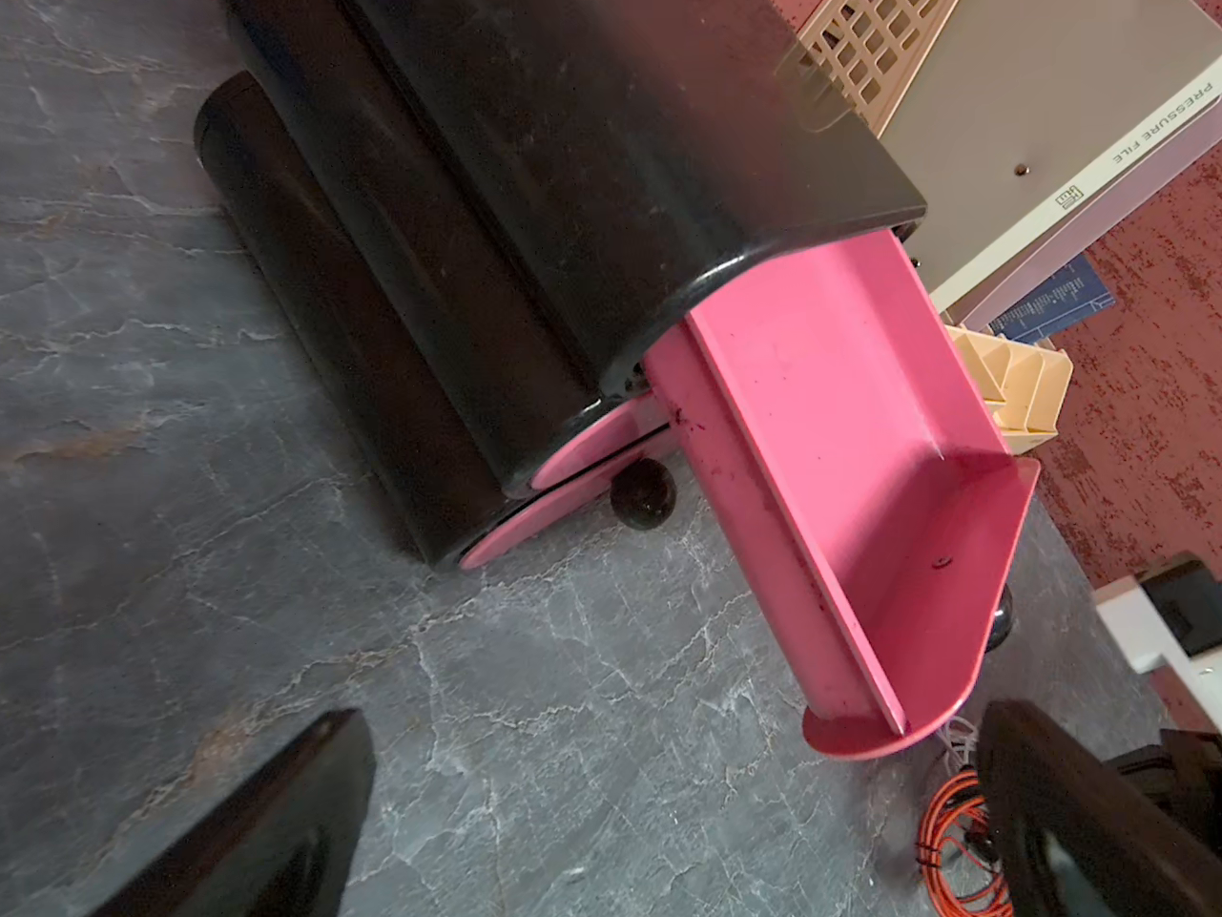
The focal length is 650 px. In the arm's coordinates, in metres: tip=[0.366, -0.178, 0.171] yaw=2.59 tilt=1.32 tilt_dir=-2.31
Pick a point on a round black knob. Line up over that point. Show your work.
Round black knob: at (642, 493)
Going straight down, the gripper lands at: (350, 894)
Error right in the image ~ 0.068 m
Error up in the image ~ 0.136 m
Image right, in the arm's axes = (cos(yaw), sin(yaw)) = (cos(2.59), sin(2.59)) = (-0.852, 0.524)
Image up, in the arm's axes = (-sin(yaw), cos(yaw)) = (-0.524, -0.852)
Move = error right * image right + error up * image up = 0.068 * (-0.852, 0.524) + 0.136 * (-0.524, -0.852) = (-0.129, -0.080) m
New position = tip + move = (0.366, -0.178) + (-0.129, -0.080) = (0.237, -0.258) m
Distance to move = sqrt((-0.129)**2 + (-0.080)**2) = 0.152 m
Lined up already (within 0.02 m)? 0.152 >= 0.02, so no
